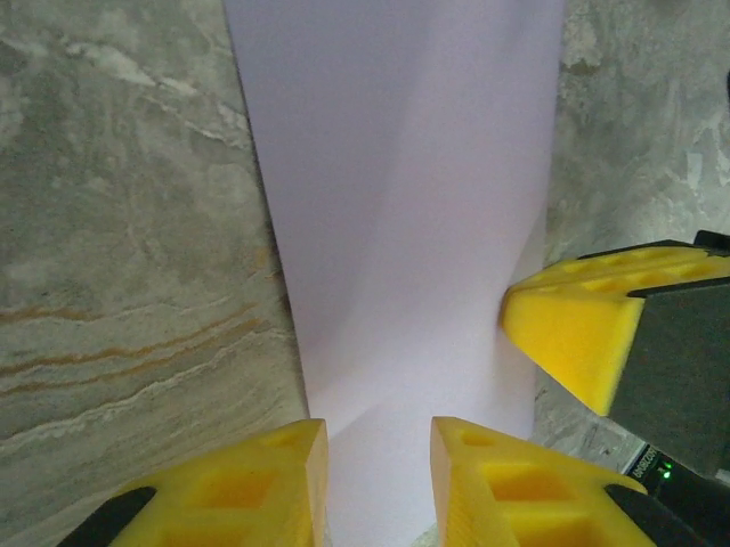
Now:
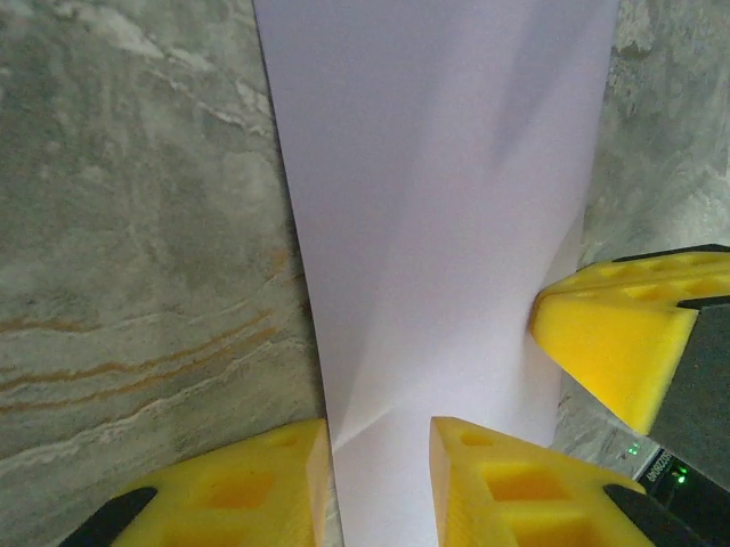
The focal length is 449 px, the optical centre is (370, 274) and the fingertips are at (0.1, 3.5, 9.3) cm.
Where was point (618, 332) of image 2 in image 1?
[579, 322]
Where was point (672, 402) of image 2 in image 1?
[626, 384]
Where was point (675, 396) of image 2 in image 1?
[629, 377]
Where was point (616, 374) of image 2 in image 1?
[579, 362]
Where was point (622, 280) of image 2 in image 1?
[583, 275]
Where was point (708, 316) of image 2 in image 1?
[654, 303]
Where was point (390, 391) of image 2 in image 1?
[371, 384]
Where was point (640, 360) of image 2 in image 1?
[597, 346]
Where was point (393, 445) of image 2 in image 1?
[376, 438]
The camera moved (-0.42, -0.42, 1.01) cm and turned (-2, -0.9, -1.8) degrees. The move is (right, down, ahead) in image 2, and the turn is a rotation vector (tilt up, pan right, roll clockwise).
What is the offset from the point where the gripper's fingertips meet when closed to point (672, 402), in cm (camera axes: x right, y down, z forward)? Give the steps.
Match in image 1: (626, 384)
Lens distortion: small
Without the rotation = (626, 384) rotated by (2, 0.9, 1.8) degrees = (630, 377)
Disparity in x = 630 - 672 = -42 px
Pixels from centre = 630 - 370 = 260 px
Depth = (focal length · move right - pixels from centre · move ahead) / disparity = (449 · (-0.42) - 260 · 1.01) / (-42) = (-188.58 - 262.6) / (-42) = -451.18 / (-42) = 10.7 cm
Right of the camera = (x - centre x) · depth / focal length = (672 - 370) · 10.7 / 449 = 7.2 cm
Down from the camera = (y - centre y) · depth / focal length = (402 - 274) · 10.7 / 449 = 3.1 cm
Offset = (right, down, depth) - fingertips = (7.2, 3.1, 10.7) - (0.1, 3.5, 9.3) = (7.1, -0.4, 1.4) cm
Between the fingers? no
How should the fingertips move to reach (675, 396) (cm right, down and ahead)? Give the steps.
Match in image 1: (629, 377)
Lens distortion: small
Without the rotation = (629, 377) rotated by (2, 0.9, 1.8) degrees = (633, 370)
Disparity in x = 633 - 675 = -42 px
Pixels from centre = 633 - 370 = 263 px
Depth = (focal length · move right - pixels from centre · move ahead) / disparity = (449 · (-0.42) - 263 · 1.01) / (-42) = (-188.58 - 265.63) / (-42) = -454.21 / (-42) = 10.8 cm
Right of the camera = (x - centre x) · depth / focal length = (675 - 370) · 10.8 / 449 = 7.3 cm
Down from the camera = (y - centre y) · depth / focal length = (396 - 274) · 10.8 / 449 = 2.9 cm
Offset = (right, down, depth) - fingertips = (7.3, 2.9, 10.8) - (0.1, 3.5, 9.3) = (7.2, -0.6, 1.5) cm
Between the fingers? no
